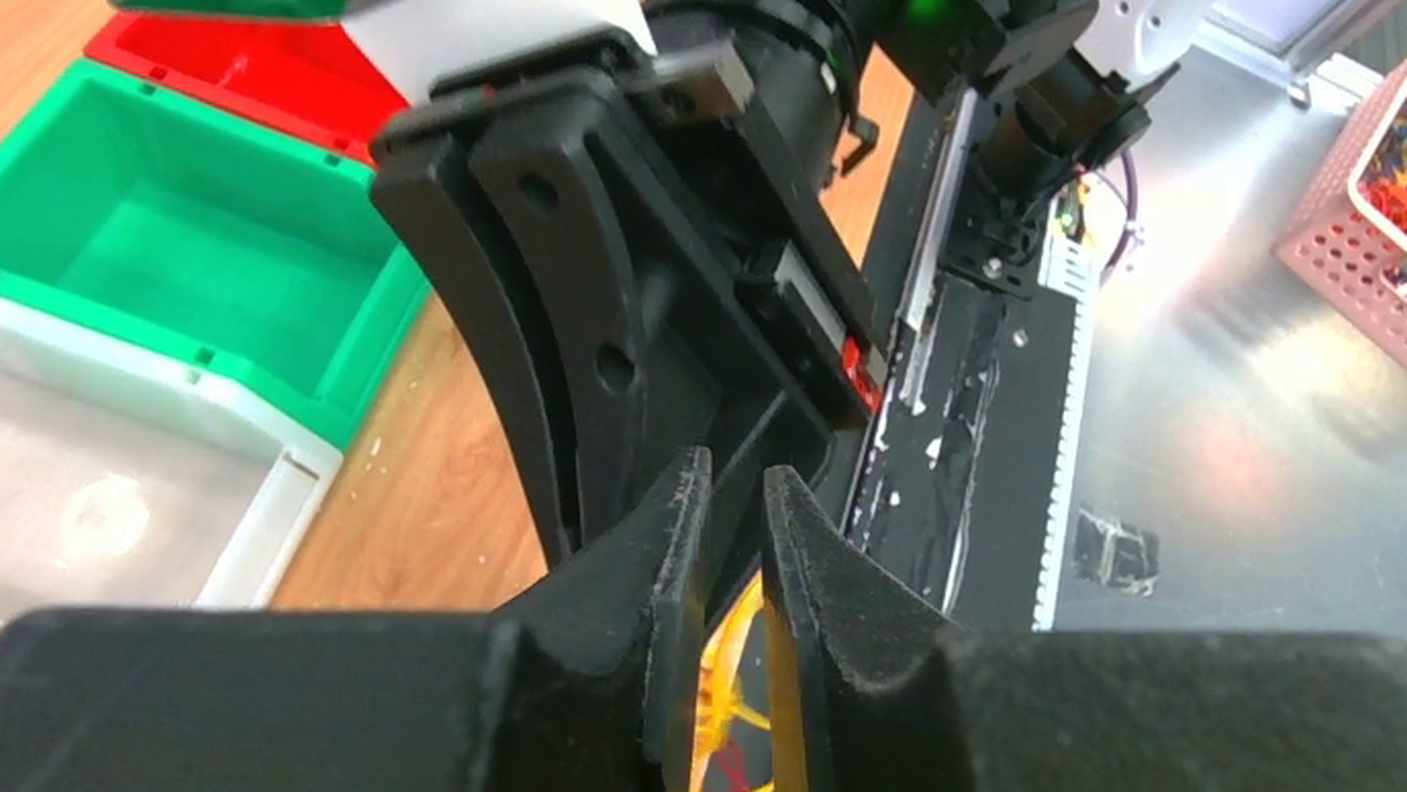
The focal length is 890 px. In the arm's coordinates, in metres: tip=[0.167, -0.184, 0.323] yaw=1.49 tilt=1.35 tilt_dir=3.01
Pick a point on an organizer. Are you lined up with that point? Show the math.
Organizer: pixel (146, 217)
Spot straight below the gripper: (583, 690)
Error right in the picture ≈ -0.251 m
Error up in the picture ≈ 0.220 m
Picture right, in the arm's axes = (cos(yaw), sin(yaw)) = (cos(1.49), sin(1.49)) = (0.081, 0.997)
Picture up, in the arm's axes = (-sin(yaw), cos(yaw)) = (-0.997, 0.081)
Move = error right · picture right + error up · picture up = -0.251 · (0.081, 0.997) + 0.220 · (-0.997, 0.081) = (-0.240, -0.232) m
New position = tip + move = (0.167, -0.184) + (-0.240, -0.232) = (-0.073, -0.416) m
Distance to move = √((-0.240)² + (-0.232)²) = 0.334 m
Lined up (within 0.02 m)? 0.334 ≥ 0.02, so no
